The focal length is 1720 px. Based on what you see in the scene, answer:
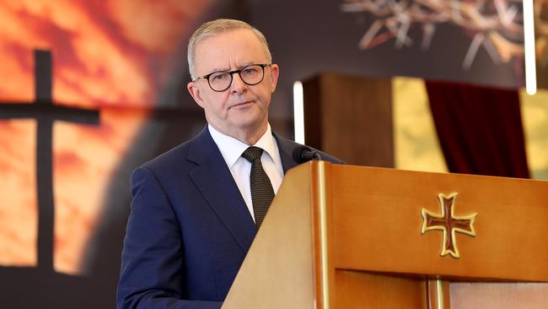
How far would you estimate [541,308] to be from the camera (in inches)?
134

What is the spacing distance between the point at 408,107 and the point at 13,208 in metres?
3.24

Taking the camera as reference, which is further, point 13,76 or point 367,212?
point 13,76

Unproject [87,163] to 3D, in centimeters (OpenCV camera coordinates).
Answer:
(-124, 6, 1141)

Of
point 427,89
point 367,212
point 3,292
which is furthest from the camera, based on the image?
point 427,89

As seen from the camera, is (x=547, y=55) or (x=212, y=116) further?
(x=547, y=55)

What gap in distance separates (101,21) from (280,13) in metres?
1.42

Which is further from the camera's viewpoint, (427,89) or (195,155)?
(427,89)

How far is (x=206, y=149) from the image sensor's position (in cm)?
481

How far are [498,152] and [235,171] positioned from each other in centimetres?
853

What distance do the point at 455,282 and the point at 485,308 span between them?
83 mm

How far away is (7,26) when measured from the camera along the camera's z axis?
11287 millimetres

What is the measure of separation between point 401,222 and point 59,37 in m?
8.57

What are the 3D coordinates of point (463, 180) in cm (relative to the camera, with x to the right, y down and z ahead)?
(36, 5, 330)

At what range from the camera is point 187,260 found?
439cm

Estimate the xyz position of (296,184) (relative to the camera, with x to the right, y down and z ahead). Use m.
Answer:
(0.04, 0.06, 3.16)

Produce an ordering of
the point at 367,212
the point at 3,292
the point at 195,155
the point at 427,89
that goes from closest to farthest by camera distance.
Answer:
the point at 367,212
the point at 195,155
the point at 3,292
the point at 427,89

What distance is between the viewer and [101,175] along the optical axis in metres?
11.5

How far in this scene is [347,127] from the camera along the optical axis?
481 inches

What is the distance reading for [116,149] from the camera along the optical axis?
11.6 meters

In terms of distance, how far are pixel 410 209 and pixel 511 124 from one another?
33.1 feet

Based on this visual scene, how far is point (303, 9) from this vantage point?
502 inches

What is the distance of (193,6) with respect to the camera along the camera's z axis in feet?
40.3
